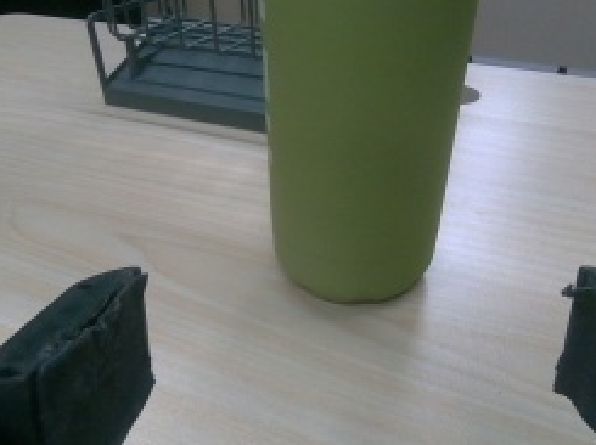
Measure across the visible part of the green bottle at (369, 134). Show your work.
True size ≈ 6.4 cm
Edges: (268, 134), (453, 134)
Size in the image = 453 - 268 = 185 px
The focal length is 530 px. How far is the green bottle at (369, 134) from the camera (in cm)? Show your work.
Distance from the camera = focal length · true size / size in the image = 530 · 6.4 / 185 = 18.3 cm
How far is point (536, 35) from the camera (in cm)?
143.1
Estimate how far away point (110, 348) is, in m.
0.081
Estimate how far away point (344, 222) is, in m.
0.191
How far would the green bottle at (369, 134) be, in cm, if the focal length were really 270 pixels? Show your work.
Distance from the camera = focal length · true size / size in the image = 270 · 6.4 / 185 = 9.3 cm
